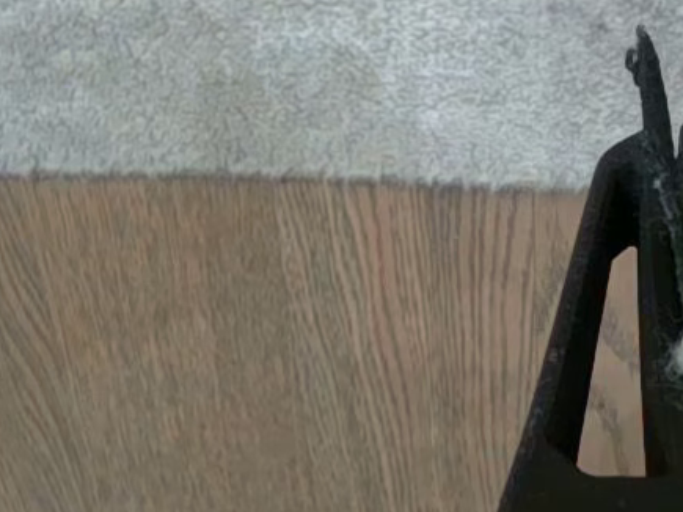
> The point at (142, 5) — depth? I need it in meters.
0.478 meters
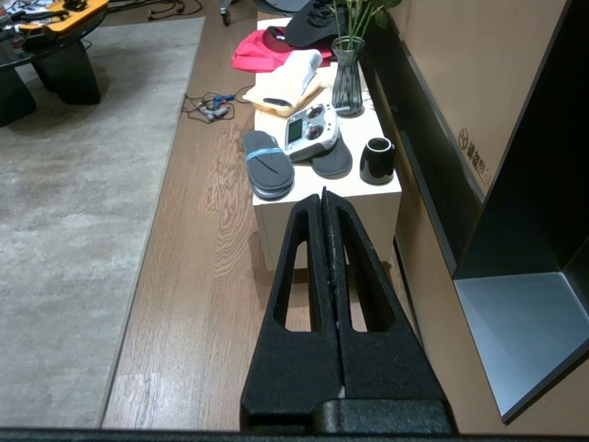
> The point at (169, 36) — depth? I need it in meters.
2.611 meters
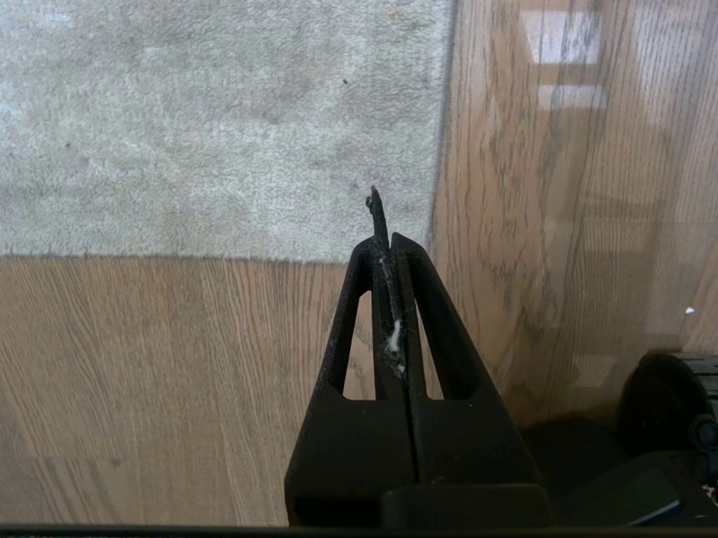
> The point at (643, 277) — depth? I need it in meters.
0.502 meters
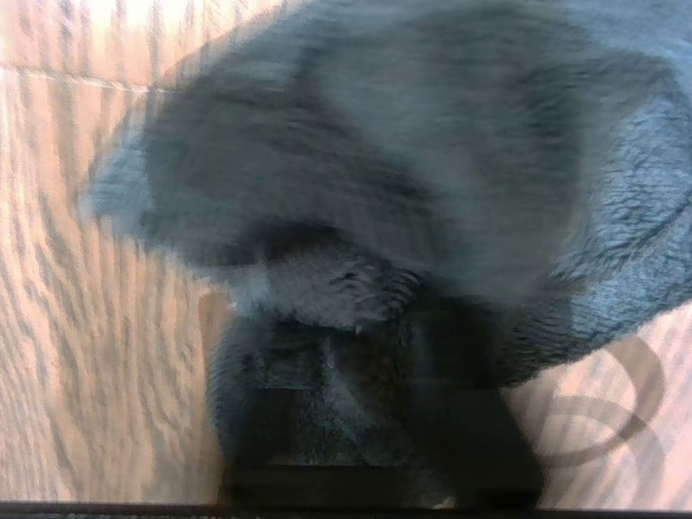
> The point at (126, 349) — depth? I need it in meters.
0.156 meters
